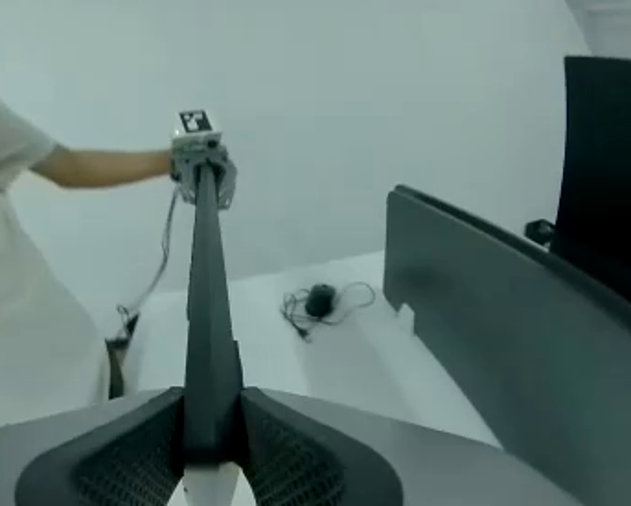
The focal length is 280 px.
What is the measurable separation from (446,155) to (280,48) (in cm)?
59.7

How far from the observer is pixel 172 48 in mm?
539

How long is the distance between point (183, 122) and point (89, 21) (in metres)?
0.478

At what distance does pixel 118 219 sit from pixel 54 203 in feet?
0.723

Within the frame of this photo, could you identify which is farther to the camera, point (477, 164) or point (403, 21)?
point (477, 164)

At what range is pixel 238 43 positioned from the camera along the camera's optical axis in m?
0.588

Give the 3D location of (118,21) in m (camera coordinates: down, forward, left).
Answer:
(-0.606, 0.457, 0.448)

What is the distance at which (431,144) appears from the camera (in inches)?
33.73

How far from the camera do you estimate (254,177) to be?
29.28 inches

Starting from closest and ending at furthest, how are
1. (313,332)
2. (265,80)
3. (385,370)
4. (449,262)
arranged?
1. (449,262)
2. (385,370)
3. (313,332)
4. (265,80)

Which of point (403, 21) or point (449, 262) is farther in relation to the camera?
point (403, 21)

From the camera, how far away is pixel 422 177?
89.2 centimetres

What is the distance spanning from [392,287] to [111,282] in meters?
0.818

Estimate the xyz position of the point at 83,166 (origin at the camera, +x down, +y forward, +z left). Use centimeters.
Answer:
(-16.7, 38.1, 41.7)

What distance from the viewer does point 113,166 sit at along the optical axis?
1.346ft

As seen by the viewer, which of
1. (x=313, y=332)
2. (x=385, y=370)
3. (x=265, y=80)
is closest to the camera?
(x=385, y=370)

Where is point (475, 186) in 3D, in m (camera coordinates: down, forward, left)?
(-0.223, 0.970, -0.569)

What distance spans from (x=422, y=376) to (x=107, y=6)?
3.537 ft

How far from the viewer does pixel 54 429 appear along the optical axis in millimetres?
47

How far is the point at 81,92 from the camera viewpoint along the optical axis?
49.5cm

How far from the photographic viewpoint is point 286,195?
790 mm

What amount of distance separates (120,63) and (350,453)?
850 millimetres

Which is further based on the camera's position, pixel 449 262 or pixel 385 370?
pixel 385 370
